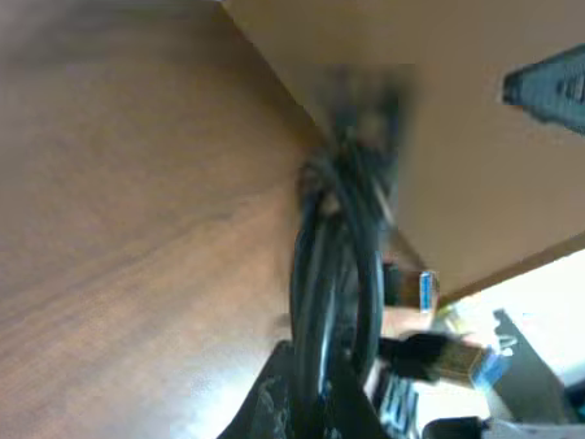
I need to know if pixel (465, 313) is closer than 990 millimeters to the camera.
no
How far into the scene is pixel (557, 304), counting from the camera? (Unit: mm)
The depth is 2333 millimeters.
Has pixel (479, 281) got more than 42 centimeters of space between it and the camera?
yes
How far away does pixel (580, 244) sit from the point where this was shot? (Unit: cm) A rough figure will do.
It's 76 centimeters away.
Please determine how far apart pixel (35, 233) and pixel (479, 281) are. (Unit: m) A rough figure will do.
My estimate is 0.81 meters.
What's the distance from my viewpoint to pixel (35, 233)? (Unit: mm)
Maybe 389 millimeters.
